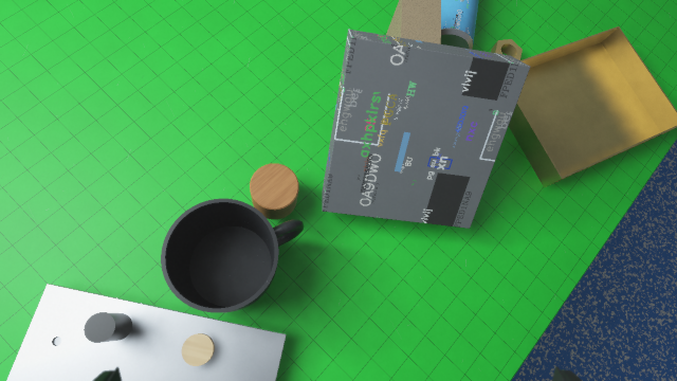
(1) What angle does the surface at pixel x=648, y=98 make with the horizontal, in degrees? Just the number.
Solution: 90
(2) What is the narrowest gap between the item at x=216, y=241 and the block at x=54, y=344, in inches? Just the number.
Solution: 0.3
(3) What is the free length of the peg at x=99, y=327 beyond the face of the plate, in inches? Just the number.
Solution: 1.6
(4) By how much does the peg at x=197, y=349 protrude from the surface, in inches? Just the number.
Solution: 0.3
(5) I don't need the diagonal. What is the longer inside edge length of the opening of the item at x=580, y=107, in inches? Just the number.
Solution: 7.3
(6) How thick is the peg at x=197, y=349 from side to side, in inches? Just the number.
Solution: 1.0
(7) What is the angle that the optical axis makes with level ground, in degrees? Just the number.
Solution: 71
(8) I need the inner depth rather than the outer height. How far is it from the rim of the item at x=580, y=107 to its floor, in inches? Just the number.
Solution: 1.2
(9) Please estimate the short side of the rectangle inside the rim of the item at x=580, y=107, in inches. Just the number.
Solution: 5.5
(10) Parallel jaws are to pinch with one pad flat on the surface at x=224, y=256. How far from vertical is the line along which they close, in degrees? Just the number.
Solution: 0
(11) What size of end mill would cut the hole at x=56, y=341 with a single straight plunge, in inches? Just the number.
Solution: 0.3
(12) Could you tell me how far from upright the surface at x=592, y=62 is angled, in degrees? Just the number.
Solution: 90
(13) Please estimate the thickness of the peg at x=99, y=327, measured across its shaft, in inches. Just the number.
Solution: 0.9
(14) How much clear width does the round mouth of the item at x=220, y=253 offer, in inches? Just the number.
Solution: 3.3
